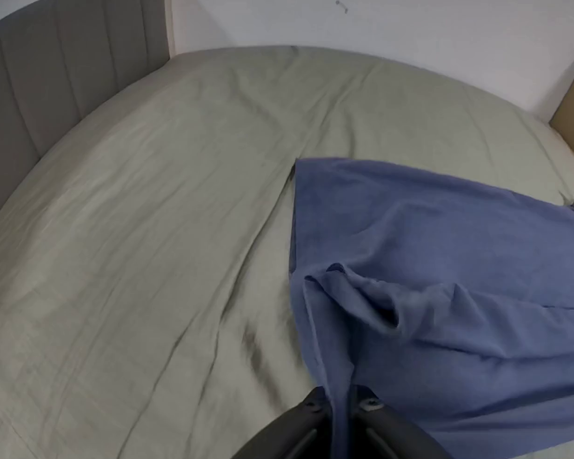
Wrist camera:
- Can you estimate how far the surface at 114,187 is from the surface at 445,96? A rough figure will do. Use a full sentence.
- The straight-line distance between the surface at 445,96 and the surface at 114,187 is 27 inches.
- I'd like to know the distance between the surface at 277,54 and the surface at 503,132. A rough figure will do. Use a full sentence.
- Measured in 3D, the distance from the surface at 277,54 to the surface at 503,132 is 25 inches.
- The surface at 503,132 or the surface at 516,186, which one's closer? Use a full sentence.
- Of the surface at 516,186 and the surface at 503,132, the shallower in depth is the surface at 516,186.
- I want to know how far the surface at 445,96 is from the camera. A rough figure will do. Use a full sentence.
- The camera is separated from the surface at 445,96 by 21 inches.
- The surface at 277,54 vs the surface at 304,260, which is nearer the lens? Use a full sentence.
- For the surface at 277,54 versus the surface at 304,260, closer to the camera is the surface at 304,260.
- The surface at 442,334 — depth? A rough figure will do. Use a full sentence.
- The distance from the camera to the surface at 442,334 is 6 inches.
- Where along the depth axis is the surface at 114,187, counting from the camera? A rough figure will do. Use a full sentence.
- The scene depth at the surface at 114,187 is 11 inches.
